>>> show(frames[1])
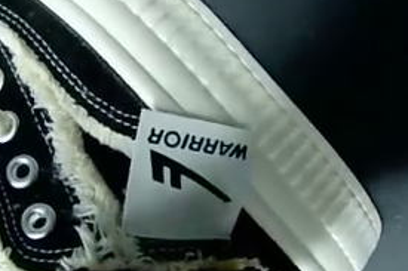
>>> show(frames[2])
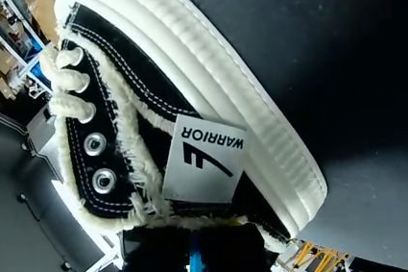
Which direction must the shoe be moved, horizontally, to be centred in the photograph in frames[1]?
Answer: Right
